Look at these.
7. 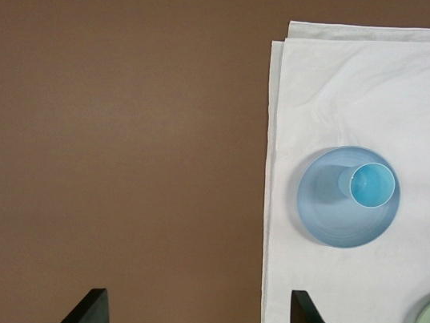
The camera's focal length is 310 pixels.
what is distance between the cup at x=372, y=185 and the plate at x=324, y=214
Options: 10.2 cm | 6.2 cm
10.2 cm
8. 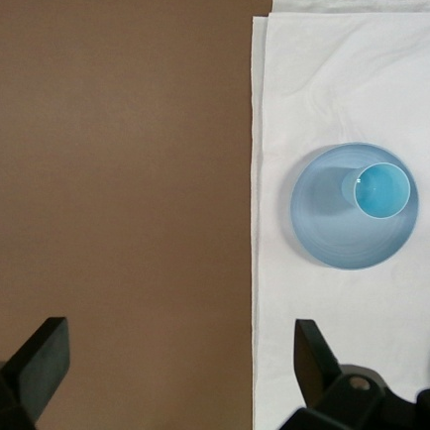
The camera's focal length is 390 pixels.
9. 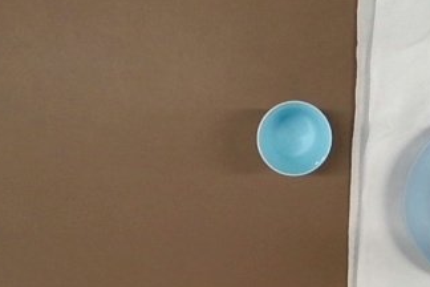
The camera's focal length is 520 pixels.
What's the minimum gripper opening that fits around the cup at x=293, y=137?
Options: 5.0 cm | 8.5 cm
8.5 cm
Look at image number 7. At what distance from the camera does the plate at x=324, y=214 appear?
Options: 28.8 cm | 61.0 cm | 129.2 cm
61.0 cm
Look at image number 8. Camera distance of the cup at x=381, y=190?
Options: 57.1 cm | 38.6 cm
57.1 cm
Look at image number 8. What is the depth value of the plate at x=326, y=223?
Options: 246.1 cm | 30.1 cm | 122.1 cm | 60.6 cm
60.6 cm
